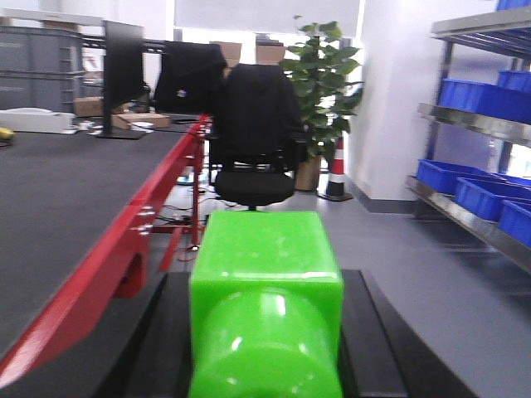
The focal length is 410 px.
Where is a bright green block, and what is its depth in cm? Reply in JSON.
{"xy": [265, 258], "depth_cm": 9.3}
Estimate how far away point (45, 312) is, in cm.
54.9
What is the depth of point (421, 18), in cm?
335.2
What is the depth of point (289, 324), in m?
0.081
